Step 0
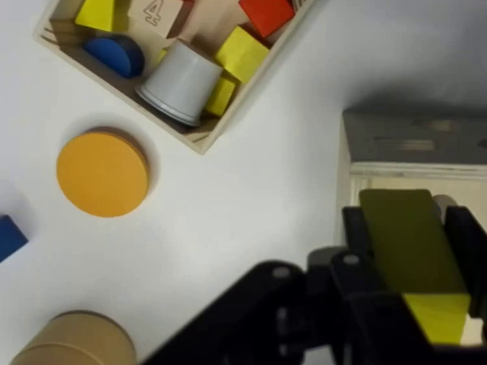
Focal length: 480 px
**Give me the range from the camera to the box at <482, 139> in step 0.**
28.7 cm.

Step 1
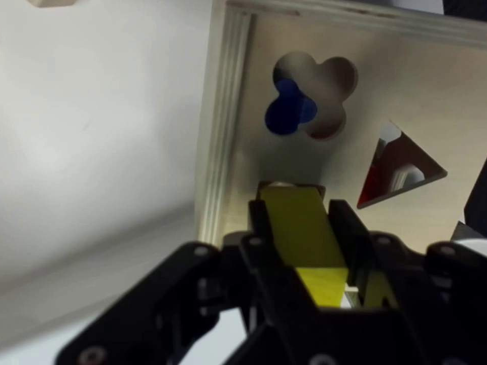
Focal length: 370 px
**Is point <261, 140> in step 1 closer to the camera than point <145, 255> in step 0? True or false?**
True.

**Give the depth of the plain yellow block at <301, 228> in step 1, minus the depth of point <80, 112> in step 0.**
-24.9 cm.

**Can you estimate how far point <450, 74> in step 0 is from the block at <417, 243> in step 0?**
24.6 cm.

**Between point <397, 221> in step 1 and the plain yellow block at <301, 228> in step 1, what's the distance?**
7.6 cm.

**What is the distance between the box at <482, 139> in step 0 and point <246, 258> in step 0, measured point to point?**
22.7 cm.

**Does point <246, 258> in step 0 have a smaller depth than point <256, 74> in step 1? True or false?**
False.

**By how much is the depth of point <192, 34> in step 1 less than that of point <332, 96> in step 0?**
10.0 cm.

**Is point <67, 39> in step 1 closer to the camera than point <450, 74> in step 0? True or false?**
True.

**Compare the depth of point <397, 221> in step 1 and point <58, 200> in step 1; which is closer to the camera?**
Point <397, 221> in step 1.

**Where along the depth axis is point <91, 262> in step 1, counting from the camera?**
34.3 cm.

